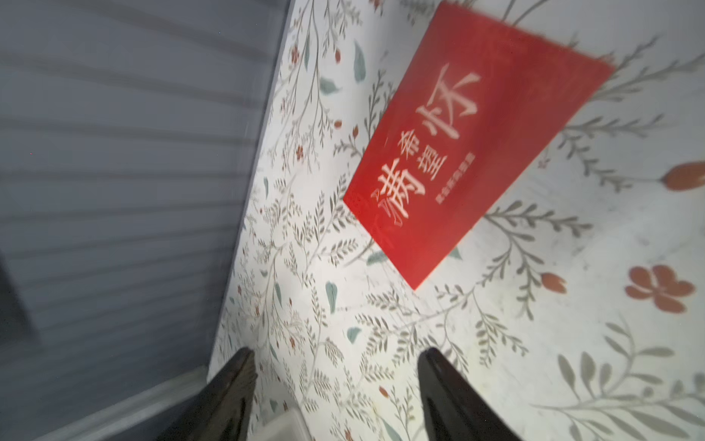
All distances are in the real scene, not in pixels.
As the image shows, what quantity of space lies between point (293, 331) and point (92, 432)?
735 millimetres

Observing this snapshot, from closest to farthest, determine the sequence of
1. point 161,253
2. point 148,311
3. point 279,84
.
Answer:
point 279,84 < point 161,253 < point 148,311

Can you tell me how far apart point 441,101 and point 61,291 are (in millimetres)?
536

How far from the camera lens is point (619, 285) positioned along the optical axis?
0.358 feet

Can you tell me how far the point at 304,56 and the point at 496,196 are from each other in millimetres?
211

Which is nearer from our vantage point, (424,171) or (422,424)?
(424,171)

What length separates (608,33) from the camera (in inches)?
4.05

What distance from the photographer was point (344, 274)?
0.238 meters

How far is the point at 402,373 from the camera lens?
20.0cm

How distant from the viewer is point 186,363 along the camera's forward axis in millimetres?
688

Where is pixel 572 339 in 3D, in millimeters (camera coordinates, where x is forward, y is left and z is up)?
(122, -100, -50)

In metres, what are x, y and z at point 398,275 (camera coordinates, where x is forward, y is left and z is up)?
(0.193, -0.033, -0.038)

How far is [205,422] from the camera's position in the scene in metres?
0.061

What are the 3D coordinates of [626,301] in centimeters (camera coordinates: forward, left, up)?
(10.8, -11.0, -3.0)

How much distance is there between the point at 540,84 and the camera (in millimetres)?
117

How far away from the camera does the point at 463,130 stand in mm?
145

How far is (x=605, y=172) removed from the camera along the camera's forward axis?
108 millimetres

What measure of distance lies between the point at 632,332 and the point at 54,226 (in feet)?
1.660

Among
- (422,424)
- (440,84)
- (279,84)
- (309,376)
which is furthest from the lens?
(309,376)

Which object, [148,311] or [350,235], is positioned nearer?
[350,235]

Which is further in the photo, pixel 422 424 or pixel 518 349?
pixel 422 424

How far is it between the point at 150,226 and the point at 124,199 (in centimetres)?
5.6

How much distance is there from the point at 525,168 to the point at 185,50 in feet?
1.048
